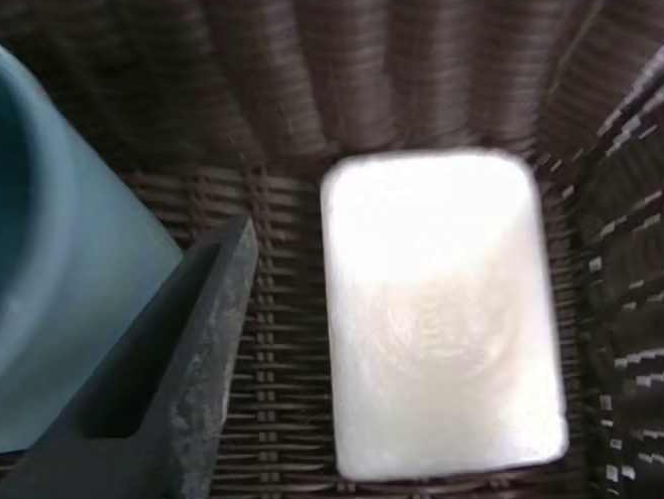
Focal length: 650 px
Question: I want to know how far the white bar seen at (440, 316) is from the camera.
Answer: 0.170 m

Question: How far is the point at (0, 396) from the white bar seen at (440, 316)?
Answer: 0.102 m

Question: Estimate depth: the point at (631, 10).
Answer: 0.144 m

Question: camera to the point at (634, 187) distance pls
Answer: 0.173 m

Question: How far does the camera sit from the point at (0, 396)?
Answer: 0.107 m

Question: Which one is farther, camera-wise: the point at (448, 73) or the point at (126, 495)?
Answer: The point at (448, 73)

Question: Quick one: depth of the point at (416, 295)?
Answer: 0.172 m

Question: What's the range from the camera to the point at (140, 3)?
Answer: 0.157 m

